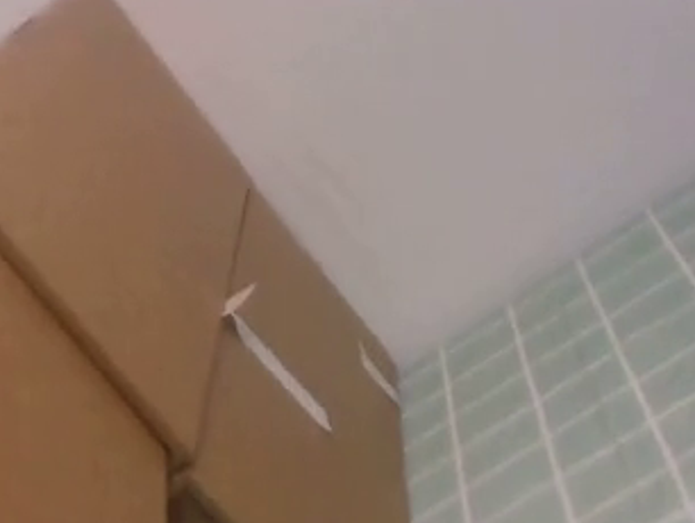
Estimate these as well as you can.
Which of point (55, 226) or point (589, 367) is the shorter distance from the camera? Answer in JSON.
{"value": "point (55, 226)"}

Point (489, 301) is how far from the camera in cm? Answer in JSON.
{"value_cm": 77.5}

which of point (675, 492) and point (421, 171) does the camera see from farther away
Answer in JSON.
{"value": "point (421, 171)"}

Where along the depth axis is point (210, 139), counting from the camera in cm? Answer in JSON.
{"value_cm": 70.6}

